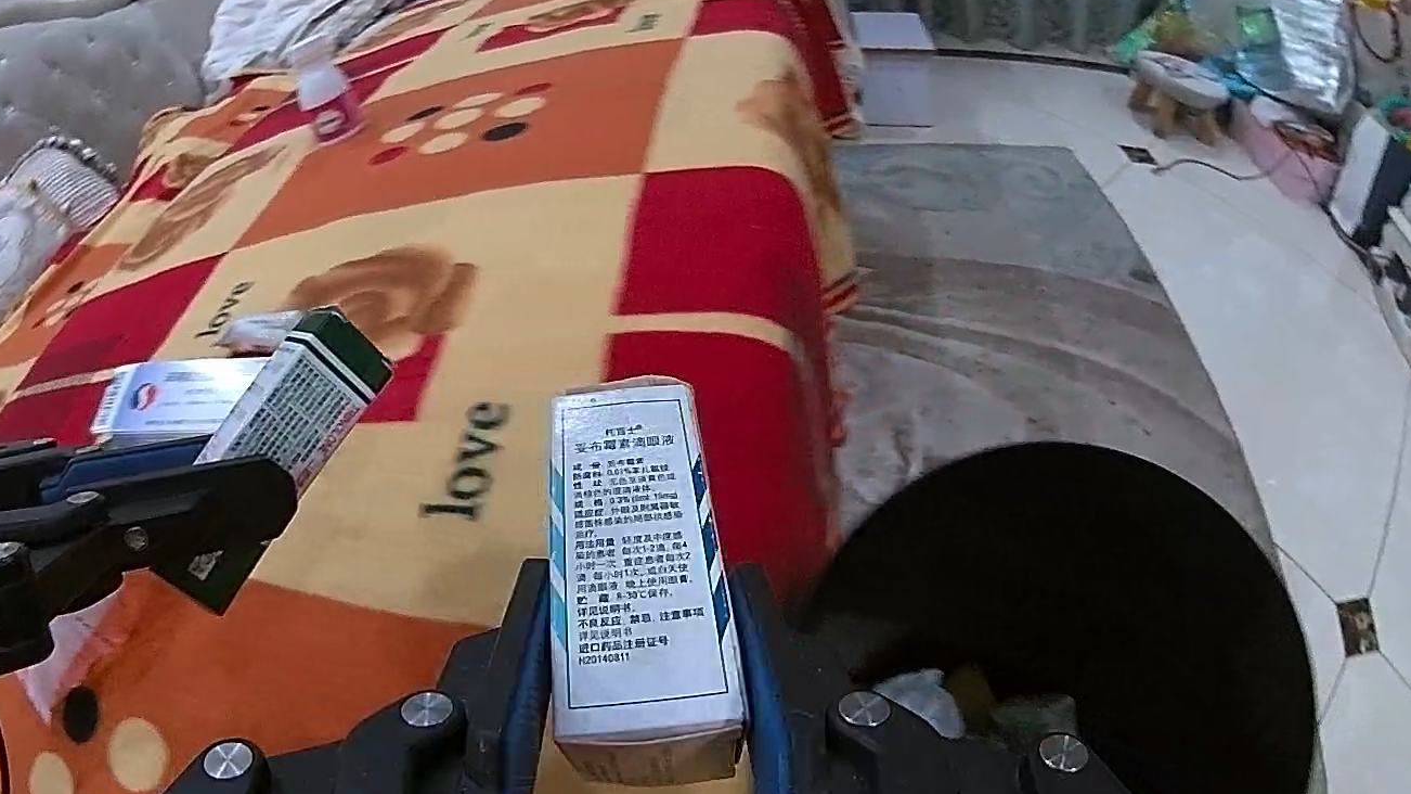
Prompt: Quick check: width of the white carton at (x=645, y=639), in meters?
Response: 0.027

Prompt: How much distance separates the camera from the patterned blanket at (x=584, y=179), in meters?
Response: 0.371

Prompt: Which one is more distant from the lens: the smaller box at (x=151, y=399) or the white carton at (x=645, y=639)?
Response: smaller box

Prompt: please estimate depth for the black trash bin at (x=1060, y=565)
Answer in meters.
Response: 0.239

